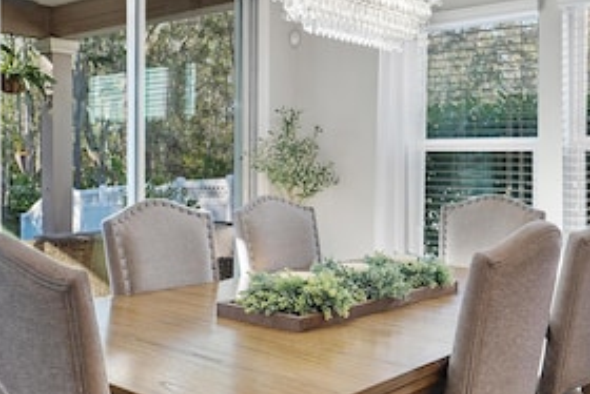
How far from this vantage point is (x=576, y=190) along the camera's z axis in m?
3.86

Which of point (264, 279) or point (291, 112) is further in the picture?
point (291, 112)

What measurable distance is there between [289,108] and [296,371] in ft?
11.1

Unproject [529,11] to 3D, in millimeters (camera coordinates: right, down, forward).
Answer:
(1242, -986, 3909)

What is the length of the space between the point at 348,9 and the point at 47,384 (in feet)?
5.63

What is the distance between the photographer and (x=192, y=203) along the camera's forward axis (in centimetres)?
449

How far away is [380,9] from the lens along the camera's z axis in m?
2.72

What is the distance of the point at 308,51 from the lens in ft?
16.3

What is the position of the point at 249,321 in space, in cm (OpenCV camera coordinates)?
(-14, 37, 219)

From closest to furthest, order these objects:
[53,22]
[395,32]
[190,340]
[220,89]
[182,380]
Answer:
1. [182,380]
2. [190,340]
3. [395,32]
4. [53,22]
5. [220,89]

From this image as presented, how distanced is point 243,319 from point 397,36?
1.36 meters

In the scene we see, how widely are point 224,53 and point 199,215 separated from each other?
73.7 inches

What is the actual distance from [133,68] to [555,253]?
110 inches

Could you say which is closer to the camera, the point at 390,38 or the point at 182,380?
the point at 182,380

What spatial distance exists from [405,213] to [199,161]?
50.6 inches

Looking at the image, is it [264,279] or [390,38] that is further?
[390,38]

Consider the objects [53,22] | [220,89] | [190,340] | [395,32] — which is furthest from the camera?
[220,89]

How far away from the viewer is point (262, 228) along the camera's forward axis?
325 centimetres

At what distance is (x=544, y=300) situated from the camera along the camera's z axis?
1.91 m

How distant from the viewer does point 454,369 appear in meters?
1.73

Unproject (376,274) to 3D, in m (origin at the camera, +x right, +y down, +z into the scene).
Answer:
(0.26, 0.25, 2.44)

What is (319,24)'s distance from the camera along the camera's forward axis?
8.49 ft

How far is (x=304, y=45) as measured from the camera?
5.00m
